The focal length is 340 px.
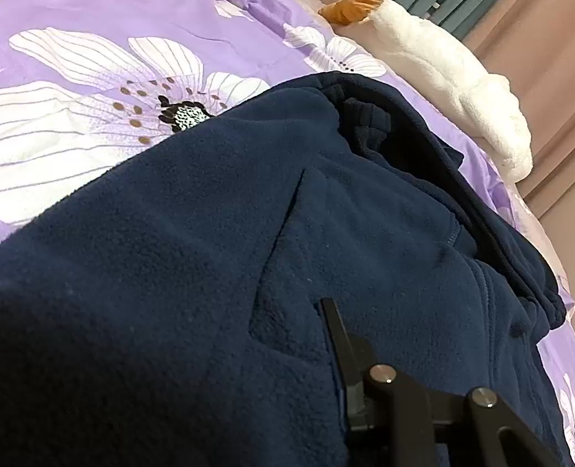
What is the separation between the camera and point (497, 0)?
91.2 cm

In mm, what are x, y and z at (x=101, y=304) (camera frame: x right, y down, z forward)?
(-41, 16, 66)

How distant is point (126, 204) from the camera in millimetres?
88

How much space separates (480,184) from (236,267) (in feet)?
2.056

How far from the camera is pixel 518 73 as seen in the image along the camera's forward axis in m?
1.048

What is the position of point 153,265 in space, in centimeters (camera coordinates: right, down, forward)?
(-3.4, 0.8, 8.2)

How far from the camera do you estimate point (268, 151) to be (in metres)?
0.155

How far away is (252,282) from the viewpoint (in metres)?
0.099

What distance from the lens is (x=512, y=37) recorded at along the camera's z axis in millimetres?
977

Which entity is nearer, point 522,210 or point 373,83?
point 373,83

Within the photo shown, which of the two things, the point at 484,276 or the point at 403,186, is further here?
the point at 403,186

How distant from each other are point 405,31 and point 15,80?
69.7 centimetres

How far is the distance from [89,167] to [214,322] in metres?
0.075

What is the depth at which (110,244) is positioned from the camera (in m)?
0.078

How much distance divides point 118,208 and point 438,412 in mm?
99

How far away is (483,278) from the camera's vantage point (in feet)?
0.622

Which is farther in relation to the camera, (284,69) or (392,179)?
(284,69)

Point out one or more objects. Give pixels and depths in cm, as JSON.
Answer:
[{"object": "white fluffy garment", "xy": [452, 82], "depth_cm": 58.3}]
